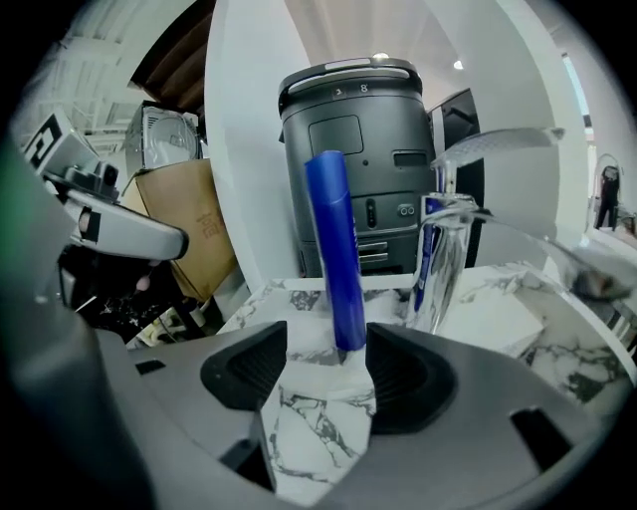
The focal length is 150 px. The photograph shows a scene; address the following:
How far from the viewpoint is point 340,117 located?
36.3cm

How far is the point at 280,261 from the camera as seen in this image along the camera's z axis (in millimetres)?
693

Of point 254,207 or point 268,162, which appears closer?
point 254,207

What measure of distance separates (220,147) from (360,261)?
62.1 centimetres

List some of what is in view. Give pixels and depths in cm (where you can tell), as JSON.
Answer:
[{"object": "marble sink counter", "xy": [319, 417]}, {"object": "chrome faucet", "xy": [443, 249]}, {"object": "blue bottle", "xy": [332, 249], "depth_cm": 10.7}]

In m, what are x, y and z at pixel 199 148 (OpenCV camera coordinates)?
(-1.121, -0.909, 0.976)

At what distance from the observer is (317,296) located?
0.20 metres

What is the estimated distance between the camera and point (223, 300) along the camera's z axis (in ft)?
2.50

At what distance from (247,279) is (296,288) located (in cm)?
45.8

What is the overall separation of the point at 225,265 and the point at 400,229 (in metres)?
0.66

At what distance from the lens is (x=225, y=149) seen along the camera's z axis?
386 mm

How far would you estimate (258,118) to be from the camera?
0.52 meters

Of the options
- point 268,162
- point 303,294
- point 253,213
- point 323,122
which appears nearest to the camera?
point 303,294

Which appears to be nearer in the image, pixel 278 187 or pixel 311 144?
pixel 311 144

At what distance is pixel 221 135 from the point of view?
0.37m

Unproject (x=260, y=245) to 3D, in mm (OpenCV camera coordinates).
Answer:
(-244, -14, 556)

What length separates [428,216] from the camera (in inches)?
3.91

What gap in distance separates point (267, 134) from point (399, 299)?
826 millimetres
